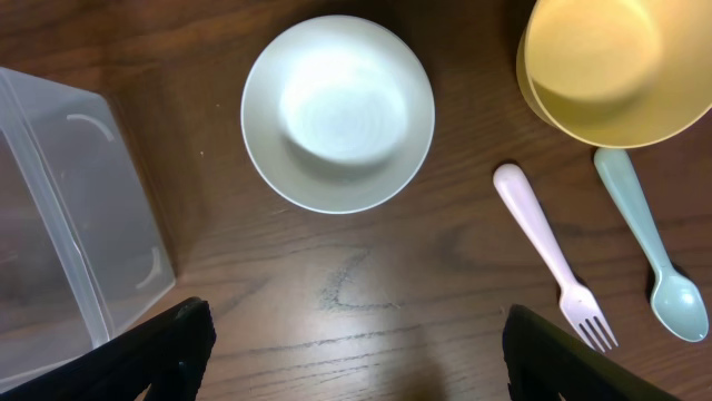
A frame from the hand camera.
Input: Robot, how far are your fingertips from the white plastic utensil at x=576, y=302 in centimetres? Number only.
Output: 25.2
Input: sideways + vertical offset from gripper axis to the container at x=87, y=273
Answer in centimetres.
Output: 14.1 left, then 4.4 down
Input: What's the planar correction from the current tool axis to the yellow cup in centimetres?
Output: 18.0 right, then 5.8 up
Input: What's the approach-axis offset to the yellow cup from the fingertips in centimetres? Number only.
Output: 19.5
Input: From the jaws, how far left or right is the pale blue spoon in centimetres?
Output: 24.2 right
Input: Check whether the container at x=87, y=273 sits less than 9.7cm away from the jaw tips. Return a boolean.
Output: false
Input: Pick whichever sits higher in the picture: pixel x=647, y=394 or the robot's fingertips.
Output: the robot's fingertips
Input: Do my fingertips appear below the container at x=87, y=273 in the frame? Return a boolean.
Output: true
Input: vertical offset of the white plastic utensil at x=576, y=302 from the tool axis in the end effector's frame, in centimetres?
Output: 11.5 down
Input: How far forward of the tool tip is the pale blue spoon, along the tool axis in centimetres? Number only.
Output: 14.3
